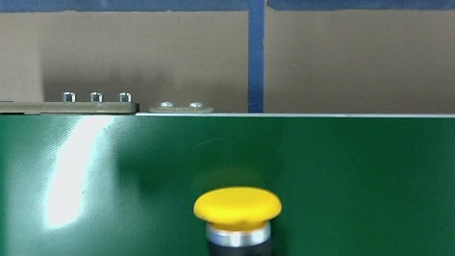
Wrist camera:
A grasp on the yellow button requires a jaw opening of about 0.02 meters.
Along its longest axis, the yellow button measures 0.04 meters.
The depth of the yellow button is 0.22 meters.
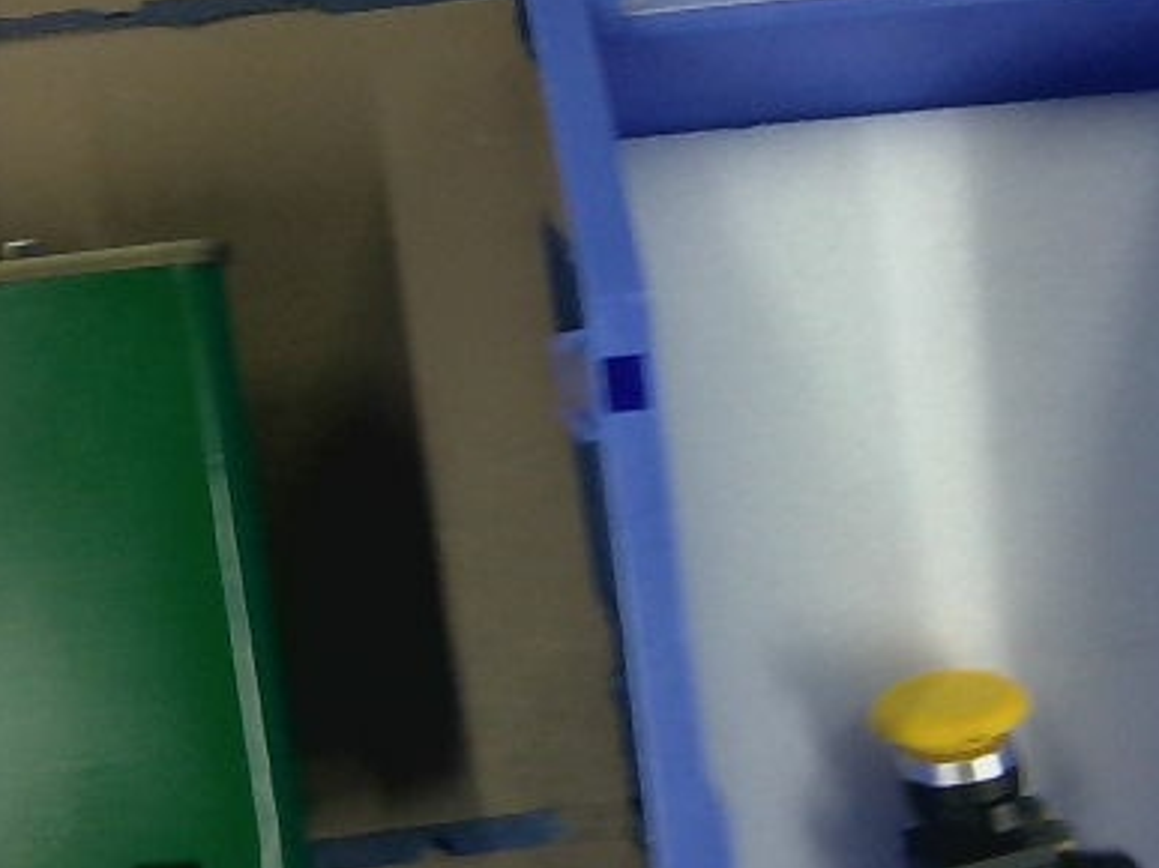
The depth of the yellow button is 0.35 meters.
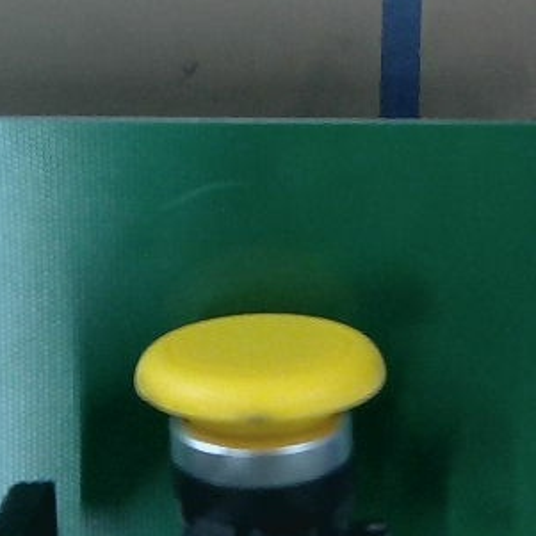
The depth of the yellow button @ (248, 378) is 0.13 meters.
